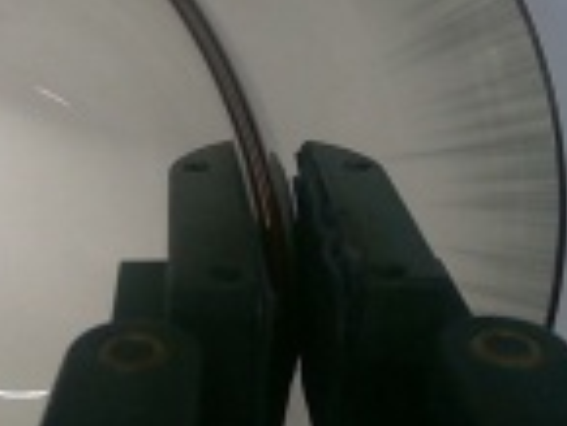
pixel (103, 91) camera depth: 12.1 cm.
range to pixel (404, 154): 17.1 cm.
farther of pixel (146, 302) and pixel (318, 25): Pixel (318, 25).
measured distance pixel (318, 25) to pixel (146, 302): 10.3 cm.
pixel (240, 287) distance from viewpoint: 7.2 cm.
measured distance pixel (404, 154) to pixel (412, 416): 9.9 cm.
